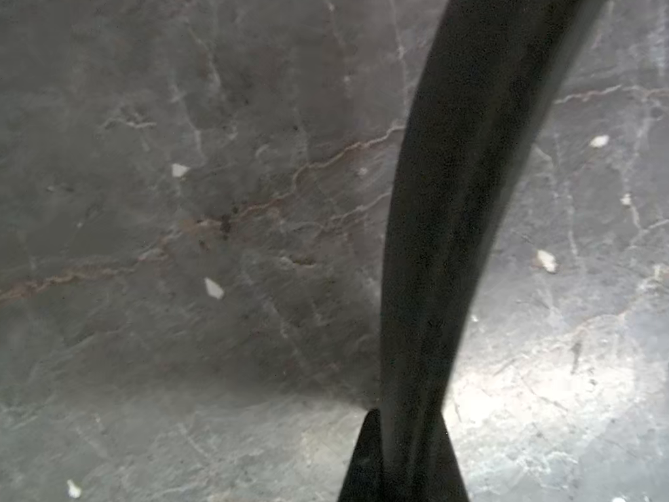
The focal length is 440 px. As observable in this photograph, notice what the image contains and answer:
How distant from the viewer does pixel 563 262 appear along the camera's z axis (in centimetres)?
9.1

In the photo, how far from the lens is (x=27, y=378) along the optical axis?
0.359 ft

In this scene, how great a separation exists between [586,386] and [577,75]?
0.067 metres

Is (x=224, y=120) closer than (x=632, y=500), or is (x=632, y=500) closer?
(x=224, y=120)

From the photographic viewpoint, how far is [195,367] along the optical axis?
0.106 meters

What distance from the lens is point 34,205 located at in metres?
0.097

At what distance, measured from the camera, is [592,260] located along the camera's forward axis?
90mm

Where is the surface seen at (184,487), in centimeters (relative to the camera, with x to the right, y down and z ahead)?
(-3.3, 5.0, 11.6)

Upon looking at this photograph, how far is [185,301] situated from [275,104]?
4.3cm

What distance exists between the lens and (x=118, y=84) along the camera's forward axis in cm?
8.8

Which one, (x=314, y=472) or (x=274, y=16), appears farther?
(x=314, y=472)

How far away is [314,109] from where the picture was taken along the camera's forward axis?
0.086 metres

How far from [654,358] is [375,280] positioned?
0.069 metres

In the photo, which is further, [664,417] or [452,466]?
[664,417]

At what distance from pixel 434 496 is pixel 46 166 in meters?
0.091

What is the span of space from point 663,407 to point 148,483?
12.3 cm

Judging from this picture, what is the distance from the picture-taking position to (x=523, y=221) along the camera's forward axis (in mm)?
89

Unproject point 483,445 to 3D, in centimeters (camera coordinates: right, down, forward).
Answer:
(3.7, 4.3, 10.7)

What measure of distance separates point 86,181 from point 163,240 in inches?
0.69

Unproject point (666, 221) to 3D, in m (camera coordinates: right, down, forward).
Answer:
(0.073, -0.006, 0.086)

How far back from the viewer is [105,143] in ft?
0.300
